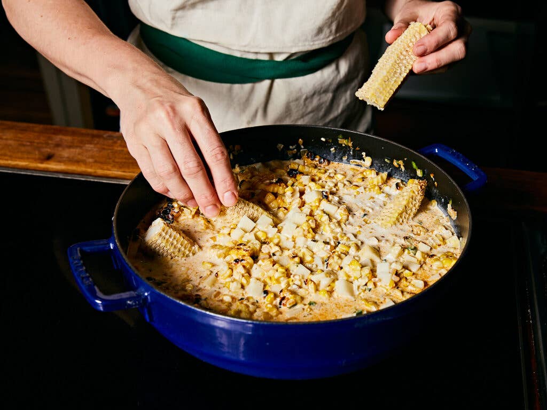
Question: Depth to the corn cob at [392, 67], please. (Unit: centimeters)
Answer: 82.4 cm

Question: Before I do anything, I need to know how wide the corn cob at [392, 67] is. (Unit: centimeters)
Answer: 3.2 cm

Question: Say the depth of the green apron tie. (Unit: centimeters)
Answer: 95.0 cm

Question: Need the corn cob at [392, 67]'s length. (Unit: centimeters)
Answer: 9.8 cm

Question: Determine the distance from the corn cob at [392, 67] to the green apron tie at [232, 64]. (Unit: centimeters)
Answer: 21.2 cm

